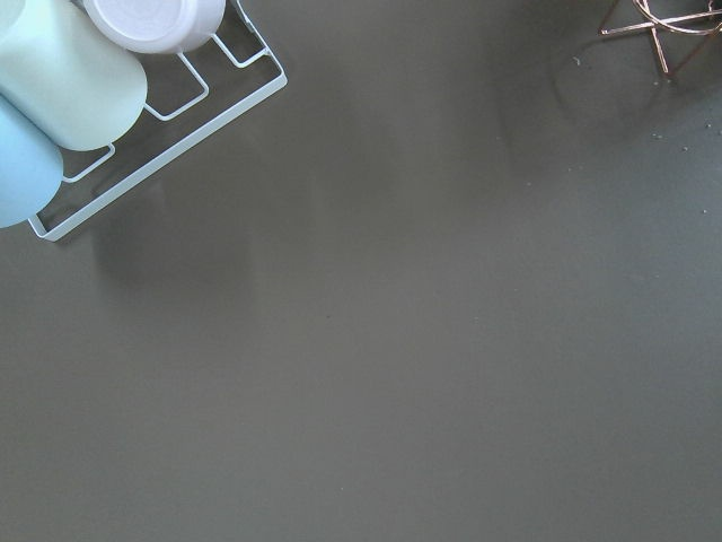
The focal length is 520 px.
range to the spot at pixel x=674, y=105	39.3 centimetres
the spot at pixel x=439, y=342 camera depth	38.0 centimetres
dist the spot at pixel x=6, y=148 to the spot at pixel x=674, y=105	44.7 centimetres
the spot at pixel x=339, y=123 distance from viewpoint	40.9 centimetres
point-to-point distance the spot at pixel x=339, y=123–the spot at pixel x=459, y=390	22.1 centimetres
